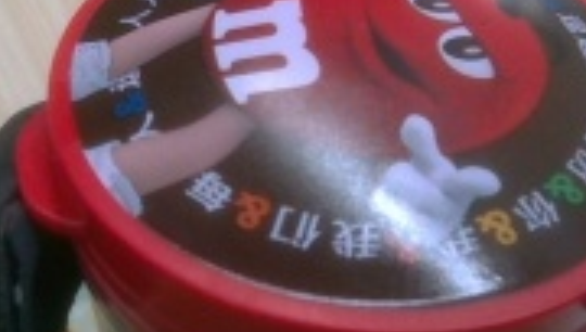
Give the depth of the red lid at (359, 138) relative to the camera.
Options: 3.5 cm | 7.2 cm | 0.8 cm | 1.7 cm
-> 7.2 cm
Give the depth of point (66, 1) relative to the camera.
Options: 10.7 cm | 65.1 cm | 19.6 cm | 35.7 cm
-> 35.7 cm
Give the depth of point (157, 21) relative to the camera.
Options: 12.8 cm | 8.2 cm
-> 8.2 cm
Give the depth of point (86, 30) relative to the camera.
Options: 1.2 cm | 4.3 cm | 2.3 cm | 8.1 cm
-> 8.1 cm
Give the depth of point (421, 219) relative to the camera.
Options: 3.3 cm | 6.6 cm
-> 6.6 cm
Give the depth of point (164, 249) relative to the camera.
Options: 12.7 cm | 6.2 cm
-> 6.2 cm
